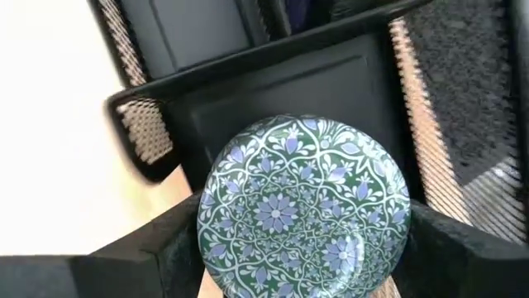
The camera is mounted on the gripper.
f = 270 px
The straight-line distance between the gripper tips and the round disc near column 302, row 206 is 3 cm.
